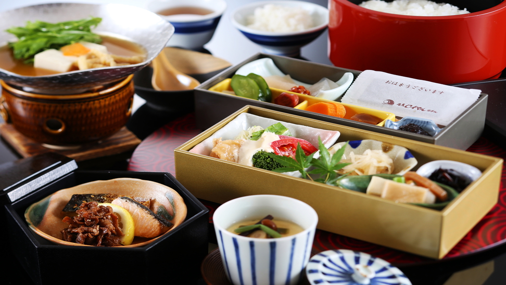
Q: between the lower tier bento box at (x=346, y=201) and the green leafy vegetable in pot at (x=51, y=36) which is further from camera
A: When the lower tier bento box at (x=346, y=201) and the green leafy vegetable in pot at (x=51, y=36) are compared by camera distance, the farther is the green leafy vegetable in pot.
Q: I want to know how far the white paper napkin is from the camera. In mm, please.
A: The image puts the white paper napkin at a depth of 752 millimetres.
